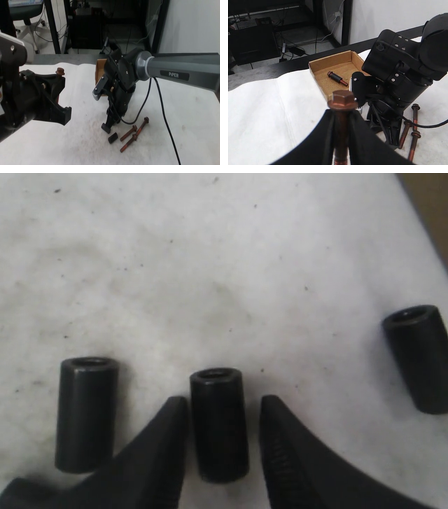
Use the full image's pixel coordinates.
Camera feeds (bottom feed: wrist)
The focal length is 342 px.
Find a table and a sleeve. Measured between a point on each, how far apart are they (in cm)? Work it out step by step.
Table: pixel (210, 257), depth ≈ 11.9 cm
Sleeve: pixel (218, 439), depth ≈ 10.5 cm
Gap in the image plane ≈ 5.8 cm
Depth gap = 11.9 − 10.5 = 1.4 cm
Total distance = √(gap in the image plane² + depth gap²) = √(5.8² + 1.4²) = 6.0 cm
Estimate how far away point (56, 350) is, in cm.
11.9
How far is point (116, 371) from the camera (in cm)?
11.3
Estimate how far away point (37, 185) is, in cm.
11.4
